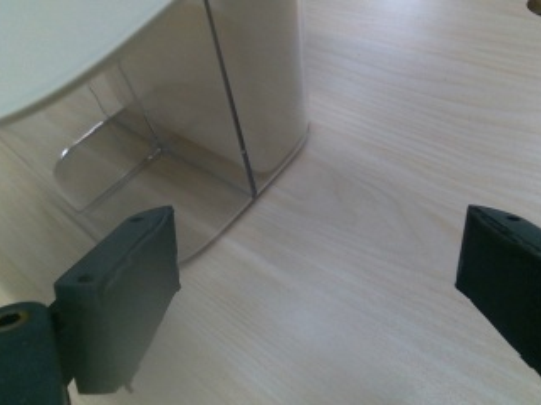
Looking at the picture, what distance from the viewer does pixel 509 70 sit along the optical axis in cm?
26.0

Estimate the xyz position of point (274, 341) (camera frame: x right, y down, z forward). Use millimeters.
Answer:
(2, 63, 167)

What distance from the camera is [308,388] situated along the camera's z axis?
15.2 centimetres

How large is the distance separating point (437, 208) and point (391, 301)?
6.2cm

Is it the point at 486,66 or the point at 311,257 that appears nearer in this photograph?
the point at 311,257

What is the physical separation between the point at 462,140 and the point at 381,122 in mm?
52

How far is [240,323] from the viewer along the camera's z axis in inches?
6.87

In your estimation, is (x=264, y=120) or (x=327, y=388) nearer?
(x=327, y=388)

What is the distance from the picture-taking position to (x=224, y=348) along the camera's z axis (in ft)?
0.55

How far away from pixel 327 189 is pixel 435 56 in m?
0.16

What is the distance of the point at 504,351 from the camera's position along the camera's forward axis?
5.87 inches

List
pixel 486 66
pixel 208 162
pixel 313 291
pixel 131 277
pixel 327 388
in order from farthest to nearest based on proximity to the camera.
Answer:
pixel 486 66 > pixel 208 162 > pixel 313 291 > pixel 327 388 > pixel 131 277

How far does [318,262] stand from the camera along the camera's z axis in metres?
0.19

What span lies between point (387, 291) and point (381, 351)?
0.03 metres

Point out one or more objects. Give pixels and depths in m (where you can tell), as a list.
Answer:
- clear plastic stand [109,166]
- bin [257,76]: 0.179 m

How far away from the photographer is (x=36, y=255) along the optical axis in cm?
21.9

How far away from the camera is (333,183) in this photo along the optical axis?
0.717 ft

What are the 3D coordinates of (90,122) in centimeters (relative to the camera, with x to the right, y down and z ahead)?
(-14.2, -6.3, 29.4)
